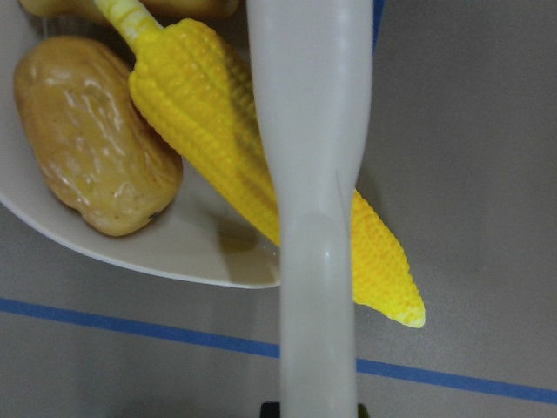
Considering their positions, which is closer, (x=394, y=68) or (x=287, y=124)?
(x=287, y=124)

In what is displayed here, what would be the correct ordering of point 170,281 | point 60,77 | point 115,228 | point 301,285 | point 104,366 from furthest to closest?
1. point 104,366
2. point 170,281
3. point 115,228
4. point 60,77
5. point 301,285

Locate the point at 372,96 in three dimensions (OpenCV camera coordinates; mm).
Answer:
(48, -57, 206)

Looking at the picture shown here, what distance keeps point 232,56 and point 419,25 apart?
9.5 cm

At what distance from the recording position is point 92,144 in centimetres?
16.9

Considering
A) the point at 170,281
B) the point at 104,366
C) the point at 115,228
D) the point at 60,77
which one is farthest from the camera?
the point at 104,366

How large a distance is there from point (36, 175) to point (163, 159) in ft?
0.207

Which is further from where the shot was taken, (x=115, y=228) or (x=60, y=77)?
(x=115, y=228)

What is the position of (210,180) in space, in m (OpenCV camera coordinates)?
(-0.030, -0.012, 0.173)

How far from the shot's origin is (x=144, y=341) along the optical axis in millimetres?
265

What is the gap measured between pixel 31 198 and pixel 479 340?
257 millimetres

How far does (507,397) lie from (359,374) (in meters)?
0.094

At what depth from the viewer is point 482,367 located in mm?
249

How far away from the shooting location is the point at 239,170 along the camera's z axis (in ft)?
0.539

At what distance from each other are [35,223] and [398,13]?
19.4 cm

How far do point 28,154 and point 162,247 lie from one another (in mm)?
77

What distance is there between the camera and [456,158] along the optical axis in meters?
0.212

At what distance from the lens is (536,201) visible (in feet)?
0.704

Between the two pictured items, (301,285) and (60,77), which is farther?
(60,77)

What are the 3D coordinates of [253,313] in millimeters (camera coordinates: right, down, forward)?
(-16, 66, 252)

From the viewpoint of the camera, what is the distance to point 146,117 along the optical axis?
171 mm

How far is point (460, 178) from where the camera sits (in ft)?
0.704

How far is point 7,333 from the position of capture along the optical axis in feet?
0.896
